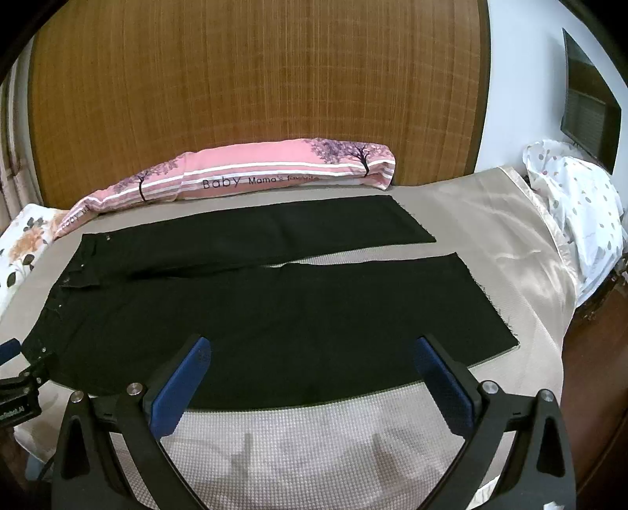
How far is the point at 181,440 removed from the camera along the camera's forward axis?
159mm

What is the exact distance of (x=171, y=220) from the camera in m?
0.464

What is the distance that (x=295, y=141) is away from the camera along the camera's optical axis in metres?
0.574

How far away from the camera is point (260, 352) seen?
24.2cm

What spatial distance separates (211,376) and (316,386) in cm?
10.9

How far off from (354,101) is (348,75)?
83 millimetres

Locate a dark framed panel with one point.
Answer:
[589, 98]

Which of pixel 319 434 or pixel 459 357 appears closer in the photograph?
pixel 319 434

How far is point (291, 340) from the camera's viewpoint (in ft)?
0.837

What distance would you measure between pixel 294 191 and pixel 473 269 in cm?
42.3

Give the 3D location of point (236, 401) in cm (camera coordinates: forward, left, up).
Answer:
(19.9, 7.3, -13.0)

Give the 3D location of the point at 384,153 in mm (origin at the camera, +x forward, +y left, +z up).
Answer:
(561, -184, 292)

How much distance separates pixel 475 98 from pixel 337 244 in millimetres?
735

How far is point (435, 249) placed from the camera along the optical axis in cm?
38.7

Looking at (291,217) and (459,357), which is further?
(291,217)

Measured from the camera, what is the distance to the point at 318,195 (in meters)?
0.545

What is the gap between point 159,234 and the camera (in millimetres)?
422

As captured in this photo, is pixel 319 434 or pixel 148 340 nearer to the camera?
pixel 319 434
